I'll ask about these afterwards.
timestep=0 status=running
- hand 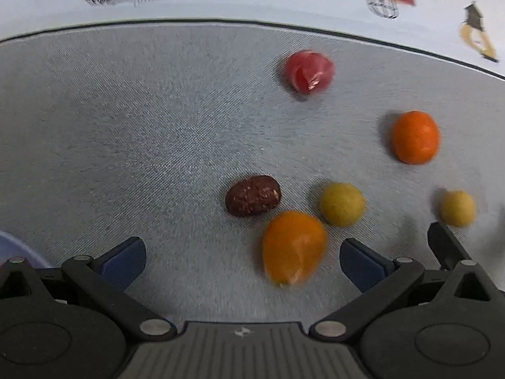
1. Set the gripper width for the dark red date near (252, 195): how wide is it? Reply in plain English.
I'd put it at 2.2 centimetres.
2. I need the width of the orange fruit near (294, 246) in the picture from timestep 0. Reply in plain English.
My estimate is 3.5 centimetres.
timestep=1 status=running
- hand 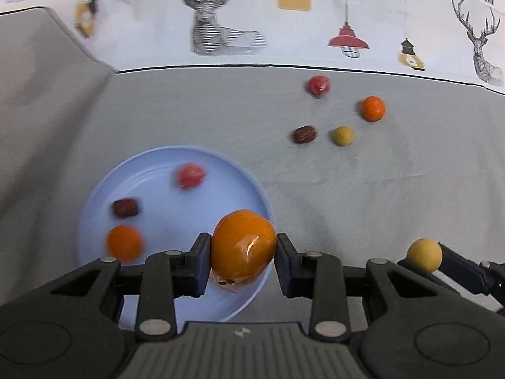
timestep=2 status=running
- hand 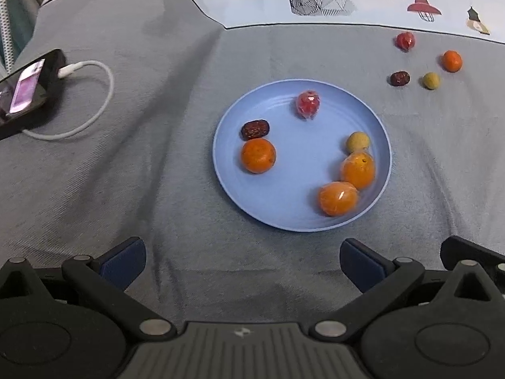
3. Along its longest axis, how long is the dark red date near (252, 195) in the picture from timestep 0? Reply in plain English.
I'd put the dark red date near (252, 195) in the picture from timestep 0 at 3.2 centimetres.
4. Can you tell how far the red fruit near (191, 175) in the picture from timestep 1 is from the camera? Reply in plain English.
It's 31.2 centimetres away.
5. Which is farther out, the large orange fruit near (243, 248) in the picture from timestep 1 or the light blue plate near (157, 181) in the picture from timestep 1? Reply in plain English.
The farther one is the light blue plate.
